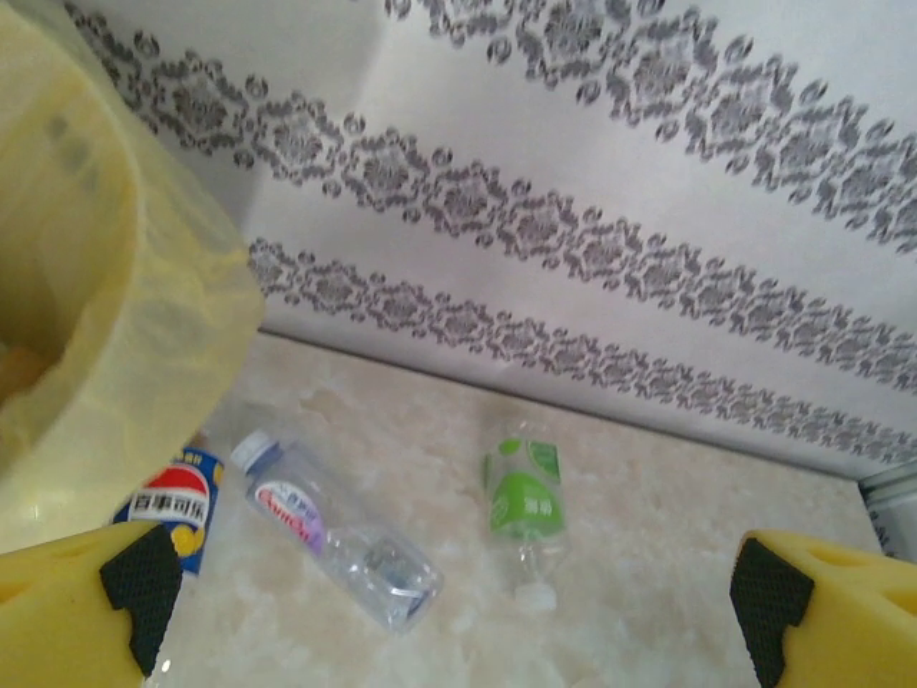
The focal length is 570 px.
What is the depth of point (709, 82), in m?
0.323
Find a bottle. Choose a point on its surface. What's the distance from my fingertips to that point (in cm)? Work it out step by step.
Where the fingertips would meet: at (453, 554), depth ≈ 9.4 cm
Bottle: at (370, 559), depth ≈ 43.7 cm
Ahead = object depth - fingertip depth = 43.7 - 9.4 = 34.3 cm
Right of the fingertips ≈ -6.2 cm
Down from the fingertips ≈ 13.0 cm
Straight-line distance = √(ahead² + right² + down²) = √(34.3² + (-6.2)² + 13.0²) = 37.2 cm
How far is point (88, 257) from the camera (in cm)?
22.1
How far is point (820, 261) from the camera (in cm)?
44.4
